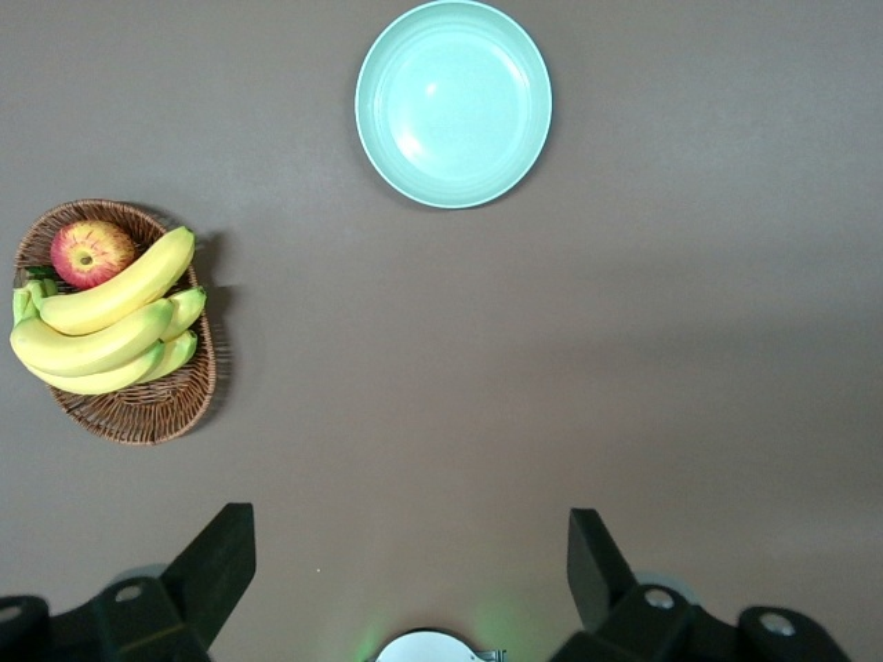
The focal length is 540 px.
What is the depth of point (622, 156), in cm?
56.8
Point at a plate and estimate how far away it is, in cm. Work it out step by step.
Location: (451, 88)
Edges: (355, 104), (551, 104)
Apparent size = 551 - 355 = 196 px
Real size ≈ 19.7 cm
Depth = focal length * real size / apparent size = 540 * 19.7 / 196 = 54.3 cm
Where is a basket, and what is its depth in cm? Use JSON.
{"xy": [142, 414], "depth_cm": 62.8}
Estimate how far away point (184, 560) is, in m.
0.118
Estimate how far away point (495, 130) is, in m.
0.558
